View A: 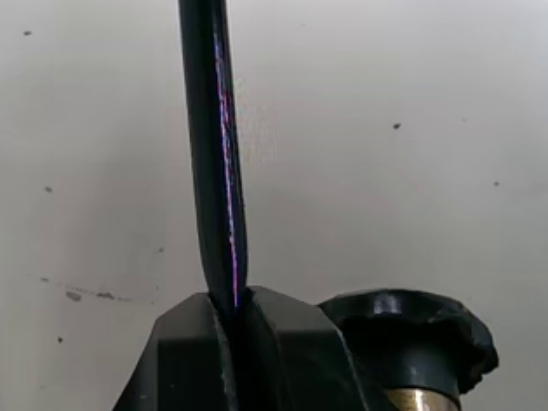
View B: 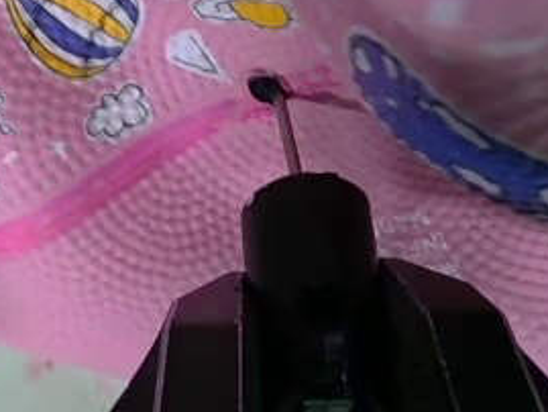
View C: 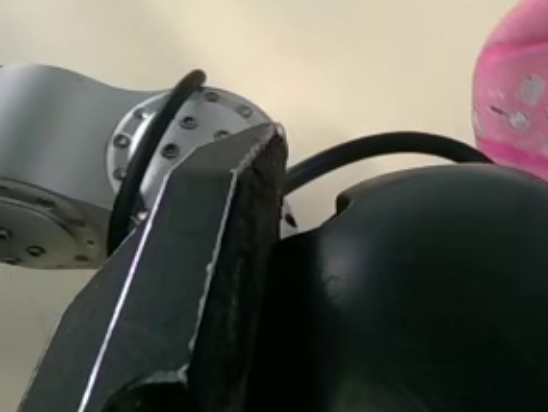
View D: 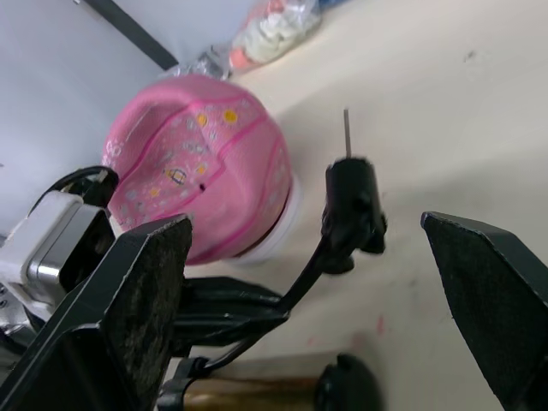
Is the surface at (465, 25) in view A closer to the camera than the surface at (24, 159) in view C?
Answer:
no
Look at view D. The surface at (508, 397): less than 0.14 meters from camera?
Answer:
yes
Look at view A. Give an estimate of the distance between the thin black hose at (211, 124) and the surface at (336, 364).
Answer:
0.044 meters
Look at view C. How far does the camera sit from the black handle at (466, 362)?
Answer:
0.070 meters
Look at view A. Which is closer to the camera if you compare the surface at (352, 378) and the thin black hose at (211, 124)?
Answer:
the surface at (352, 378)
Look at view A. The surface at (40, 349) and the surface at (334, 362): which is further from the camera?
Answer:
the surface at (40, 349)
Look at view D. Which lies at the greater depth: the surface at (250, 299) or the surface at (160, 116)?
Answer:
the surface at (160, 116)
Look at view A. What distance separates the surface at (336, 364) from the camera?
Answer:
0.072 meters
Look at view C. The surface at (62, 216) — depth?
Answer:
0.245 meters
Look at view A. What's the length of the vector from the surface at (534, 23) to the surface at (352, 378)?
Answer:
0.264 meters
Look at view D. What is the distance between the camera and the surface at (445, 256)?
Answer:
0.092 meters
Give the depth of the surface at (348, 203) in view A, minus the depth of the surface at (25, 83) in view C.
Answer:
-0.043 meters
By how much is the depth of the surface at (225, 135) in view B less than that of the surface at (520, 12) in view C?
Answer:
0.133 meters
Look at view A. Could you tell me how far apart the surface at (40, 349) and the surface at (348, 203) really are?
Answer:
0.100 meters
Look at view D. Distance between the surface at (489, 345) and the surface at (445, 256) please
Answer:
0.025 meters
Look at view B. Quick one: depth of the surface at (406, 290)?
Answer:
0.089 meters
